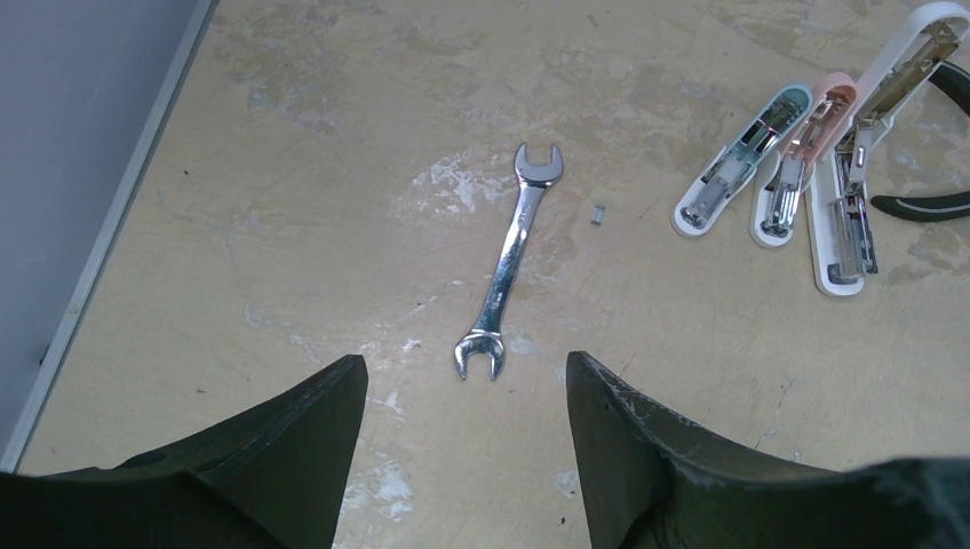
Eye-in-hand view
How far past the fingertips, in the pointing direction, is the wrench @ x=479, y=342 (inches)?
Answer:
4.2in ahead.
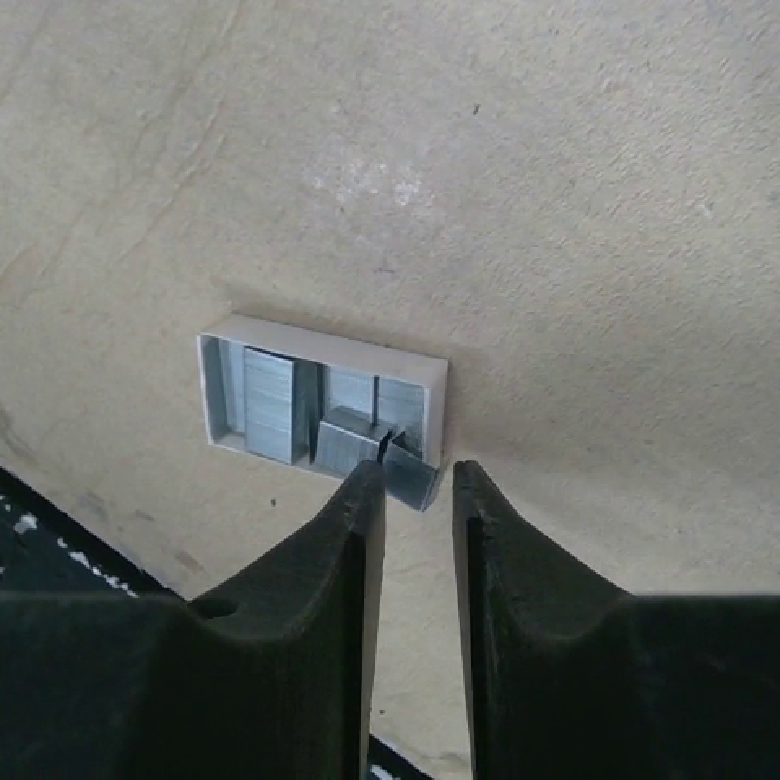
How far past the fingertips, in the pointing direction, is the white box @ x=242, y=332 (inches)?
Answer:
1.2in ahead.
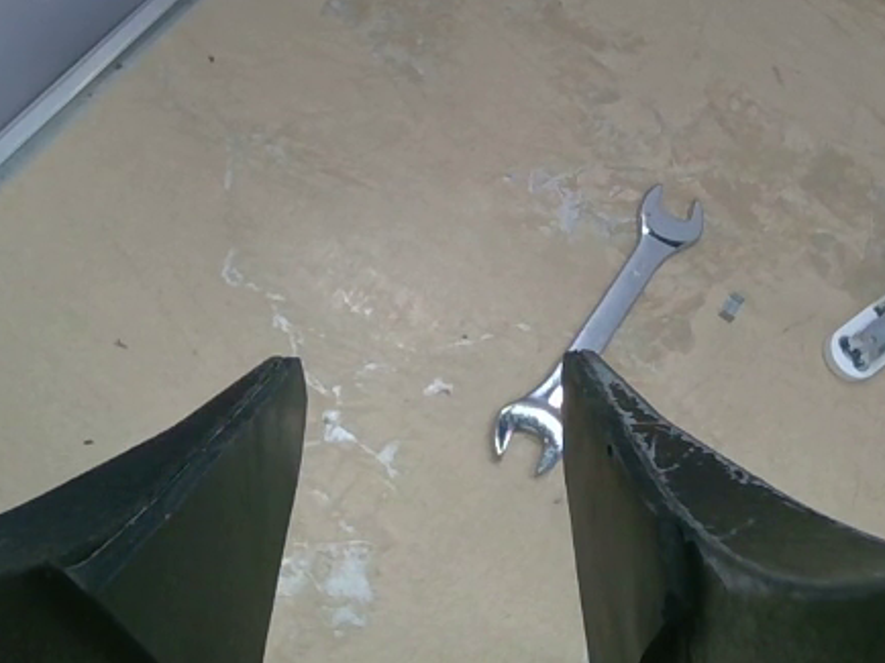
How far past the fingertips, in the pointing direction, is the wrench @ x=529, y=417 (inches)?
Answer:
4.7in ahead.
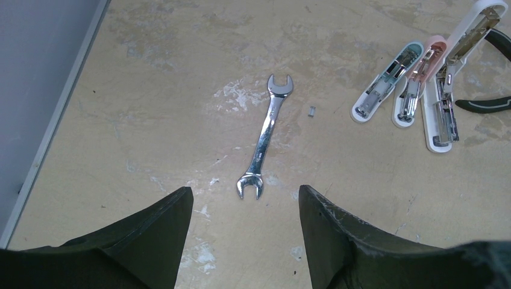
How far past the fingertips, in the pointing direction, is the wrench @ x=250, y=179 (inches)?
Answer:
4.3in ahead.
